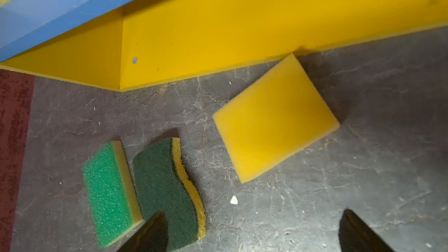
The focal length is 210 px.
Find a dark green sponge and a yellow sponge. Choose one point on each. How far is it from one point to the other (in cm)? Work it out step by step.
Dark green sponge: pixel (165, 188), depth ~ 23.1 cm
Yellow sponge: pixel (278, 116), depth ~ 18.1 cm
Gap in the image plane ~ 14.2 cm
Depth gap = 23.1 - 18.1 = 5.0 cm
Distance = sqrt(gap in the image plane**2 + depth gap**2) = sqrt(14.2**2 + 5.0**2) = 15.1 cm
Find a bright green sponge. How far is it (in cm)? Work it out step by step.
Position in the image: (105, 171)
Edges: (101, 148), (121, 236)
Size in the image = sqrt((121 - 101)**2 + (236 - 148)**2) = 90 px
Physical size ~ 11.5 cm
Depth = focal length * physical size / size in the image = 210 * 11.5 / 90 = 26.8 cm
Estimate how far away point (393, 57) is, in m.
0.18
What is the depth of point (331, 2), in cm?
19.1
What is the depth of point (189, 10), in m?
0.26
